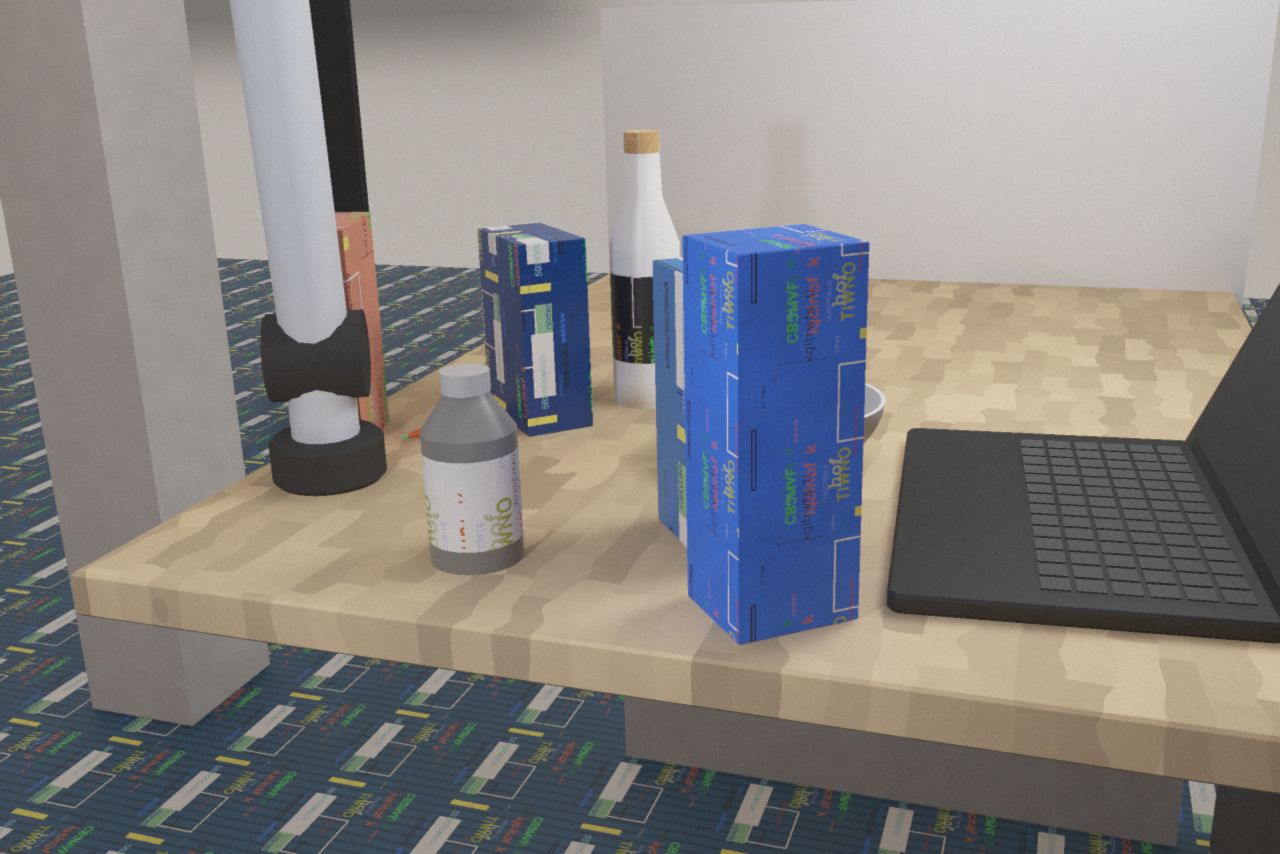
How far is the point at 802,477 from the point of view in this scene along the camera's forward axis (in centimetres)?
65.7

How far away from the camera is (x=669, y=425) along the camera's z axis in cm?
79.8

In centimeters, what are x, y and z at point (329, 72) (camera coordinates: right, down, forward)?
(-90.6, -103.4, 367.8)

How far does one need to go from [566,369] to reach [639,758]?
1065mm

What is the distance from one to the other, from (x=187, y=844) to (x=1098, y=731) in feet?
4.90

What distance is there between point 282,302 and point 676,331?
0.952ft

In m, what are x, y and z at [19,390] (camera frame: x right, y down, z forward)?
(-1.980, -0.116, 4.021)

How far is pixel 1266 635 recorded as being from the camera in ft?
2.15

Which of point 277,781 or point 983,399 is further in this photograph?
point 277,781

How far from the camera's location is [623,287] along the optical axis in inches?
41.64

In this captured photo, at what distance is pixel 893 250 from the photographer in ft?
5.16

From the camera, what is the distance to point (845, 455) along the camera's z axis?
0.66 metres

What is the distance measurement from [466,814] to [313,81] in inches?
49.43

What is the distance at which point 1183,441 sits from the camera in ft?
3.05

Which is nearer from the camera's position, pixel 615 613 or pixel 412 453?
pixel 615 613

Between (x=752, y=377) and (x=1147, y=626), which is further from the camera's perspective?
(x=1147, y=626)

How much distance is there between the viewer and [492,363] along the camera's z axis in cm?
107.4
